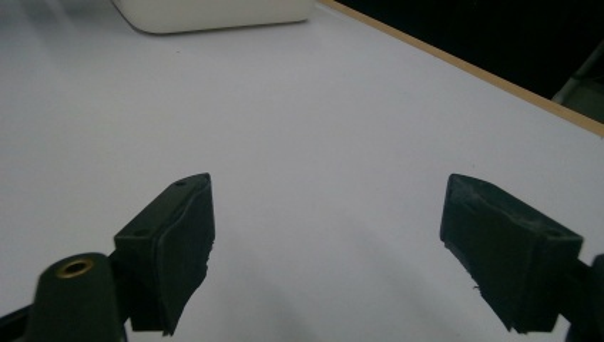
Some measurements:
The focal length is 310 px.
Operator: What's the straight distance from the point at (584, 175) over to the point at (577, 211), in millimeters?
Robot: 58 millimeters
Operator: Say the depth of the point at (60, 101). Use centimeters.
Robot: 22.8 centimeters
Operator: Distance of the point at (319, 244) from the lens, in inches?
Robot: 6.7 inches
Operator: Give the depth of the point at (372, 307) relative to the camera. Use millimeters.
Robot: 147 millimeters
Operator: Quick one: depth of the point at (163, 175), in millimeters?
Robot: 189 millimeters
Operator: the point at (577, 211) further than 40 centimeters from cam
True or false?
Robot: false
